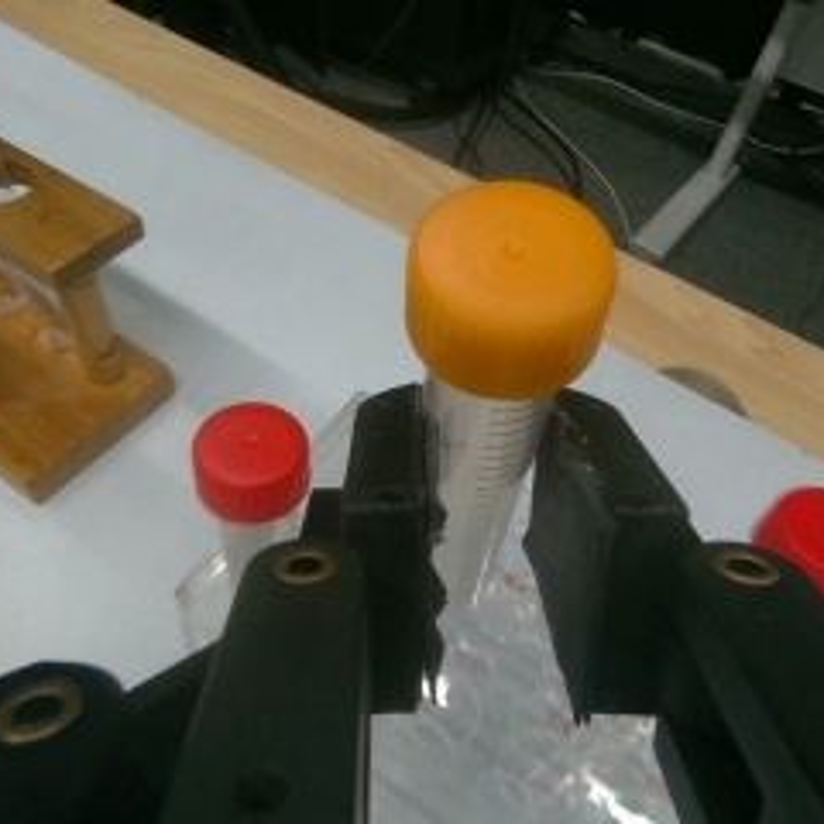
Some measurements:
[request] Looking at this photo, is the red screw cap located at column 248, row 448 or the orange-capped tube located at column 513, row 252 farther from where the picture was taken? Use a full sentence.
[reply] Between the red screw cap located at column 248, row 448 and the orange-capped tube located at column 513, row 252, the object deeper in the scene is the red screw cap.
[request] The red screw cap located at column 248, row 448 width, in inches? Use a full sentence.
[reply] A grasp on the red screw cap located at column 248, row 448 requires a jaw opening of about 0.8 in.
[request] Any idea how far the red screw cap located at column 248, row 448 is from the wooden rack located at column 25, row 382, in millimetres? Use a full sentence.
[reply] Between the red screw cap located at column 248, row 448 and the wooden rack located at column 25, row 382, the distance is 183 mm.
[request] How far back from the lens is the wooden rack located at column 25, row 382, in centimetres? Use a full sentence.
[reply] Seen from the camera, the wooden rack located at column 25, row 382 lies at a depth of 27.5 cm.
